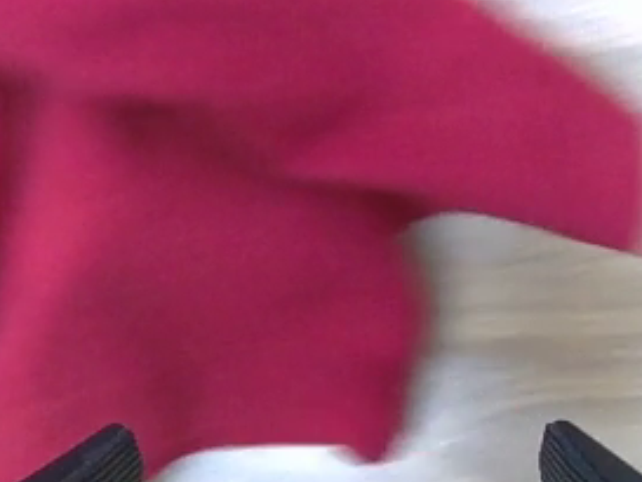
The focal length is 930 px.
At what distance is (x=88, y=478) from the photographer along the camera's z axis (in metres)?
0.125

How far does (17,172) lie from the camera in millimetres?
227

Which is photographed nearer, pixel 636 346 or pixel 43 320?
pixel 636 346

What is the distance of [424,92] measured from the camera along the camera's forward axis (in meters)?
0.191

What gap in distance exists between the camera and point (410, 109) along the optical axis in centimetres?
19.2

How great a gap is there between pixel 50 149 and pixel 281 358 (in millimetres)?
71

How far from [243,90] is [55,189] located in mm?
53

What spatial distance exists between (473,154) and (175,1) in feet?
0.230

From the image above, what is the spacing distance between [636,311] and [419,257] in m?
0.046

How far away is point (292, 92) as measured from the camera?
19.5 cm

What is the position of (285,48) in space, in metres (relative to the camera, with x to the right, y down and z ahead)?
(-0.007, -0.039, 0.196)

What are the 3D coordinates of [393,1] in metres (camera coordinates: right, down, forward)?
(0.015, -0.048, 0.190)

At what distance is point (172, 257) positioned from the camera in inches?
8.28

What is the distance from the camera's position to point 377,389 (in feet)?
0.672

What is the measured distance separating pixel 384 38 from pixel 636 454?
0.102m

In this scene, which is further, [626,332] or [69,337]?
[69,337]

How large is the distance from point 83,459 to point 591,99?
0.383ft

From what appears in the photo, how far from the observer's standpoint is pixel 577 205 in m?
0.185

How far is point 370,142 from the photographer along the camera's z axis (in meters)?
0.194

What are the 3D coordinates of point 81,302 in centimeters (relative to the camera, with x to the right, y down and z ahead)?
(-5.5, 1.4, 21.8)
